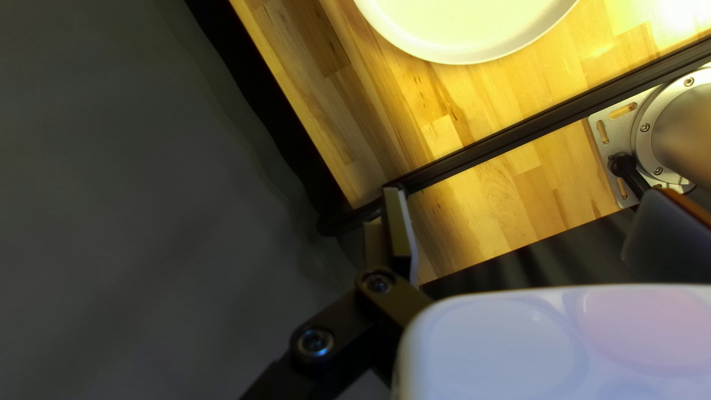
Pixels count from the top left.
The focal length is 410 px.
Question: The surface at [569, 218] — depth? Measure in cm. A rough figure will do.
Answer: The surface at [569, 218] appears at a camera distance of 50 centimetres.

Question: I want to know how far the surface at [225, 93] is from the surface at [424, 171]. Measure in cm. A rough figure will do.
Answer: The surface at [225, 93] and the surface at [424, 171] sit about 29 centimetres from each other.

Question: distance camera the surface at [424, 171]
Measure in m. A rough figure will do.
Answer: Measured from the camera, the surface at [424, 171] is 0.49 metres away.

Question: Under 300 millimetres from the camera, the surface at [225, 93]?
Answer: No

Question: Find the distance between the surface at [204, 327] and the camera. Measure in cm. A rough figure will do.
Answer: The surface at [204, 327] lies at roughly 36 centimetres from the camera.

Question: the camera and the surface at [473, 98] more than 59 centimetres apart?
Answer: No

